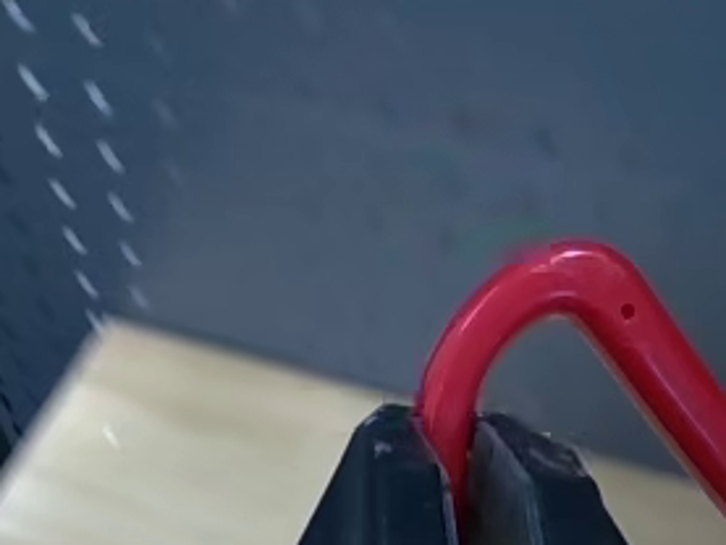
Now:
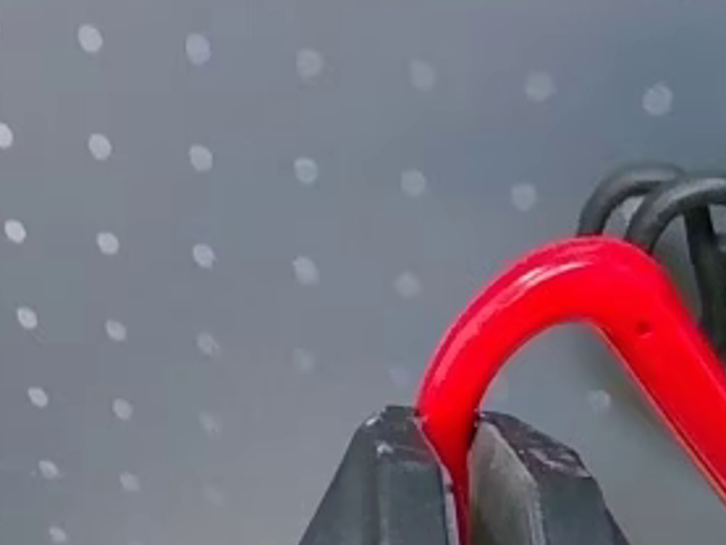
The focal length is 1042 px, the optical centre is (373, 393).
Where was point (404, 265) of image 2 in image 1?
out of view
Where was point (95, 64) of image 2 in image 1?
out of view
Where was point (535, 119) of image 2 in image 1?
out of view
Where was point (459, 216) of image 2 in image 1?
out of view
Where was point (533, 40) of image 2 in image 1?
out of view
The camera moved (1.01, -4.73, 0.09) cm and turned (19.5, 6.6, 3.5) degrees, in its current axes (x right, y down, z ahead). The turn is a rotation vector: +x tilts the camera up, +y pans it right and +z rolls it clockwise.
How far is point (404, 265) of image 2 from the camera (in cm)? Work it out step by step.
In image 1: out of view, so can't triangulate
Estimated depth ≈ 22.9 cm
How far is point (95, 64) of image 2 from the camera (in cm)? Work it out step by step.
In image 1: out of view, so can't triangulate
Estimated depth ≈ 21.8 cm
